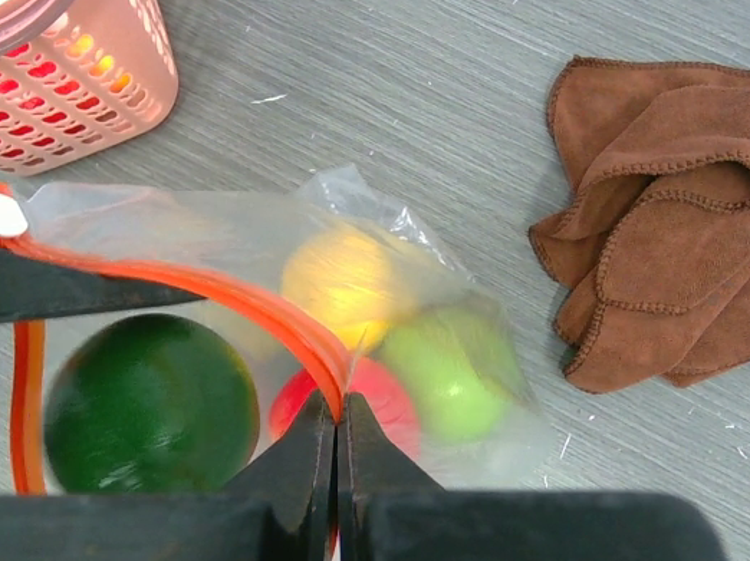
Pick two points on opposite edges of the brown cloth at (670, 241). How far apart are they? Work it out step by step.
True span ≈ 21.0 cm
Edges: (670, 63), (670, 380)
Apparent span = 380 - 63 = 317 px
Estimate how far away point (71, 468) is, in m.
0.159
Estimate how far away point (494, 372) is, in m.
0.357
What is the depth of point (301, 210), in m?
0.384
